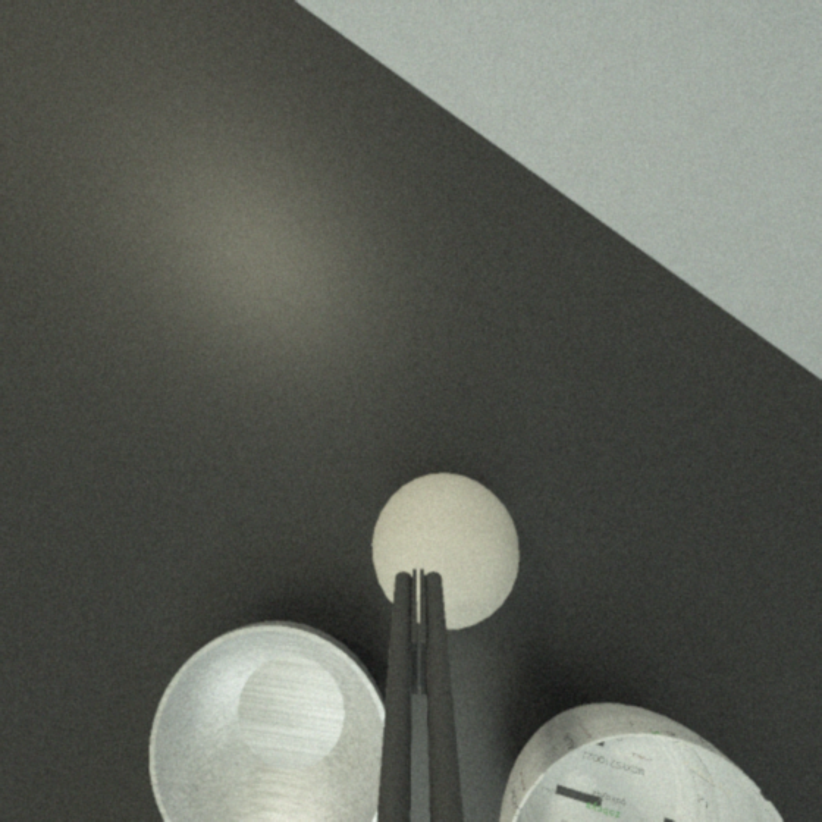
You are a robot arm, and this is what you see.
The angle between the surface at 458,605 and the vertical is 65 degrees.
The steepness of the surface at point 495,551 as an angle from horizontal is 37 degrees.
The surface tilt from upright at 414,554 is 66 degrees.
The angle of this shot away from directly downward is 5 degrees.
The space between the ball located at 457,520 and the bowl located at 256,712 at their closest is 3.5 centimeters.
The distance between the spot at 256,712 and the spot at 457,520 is 16.2 centimeters.
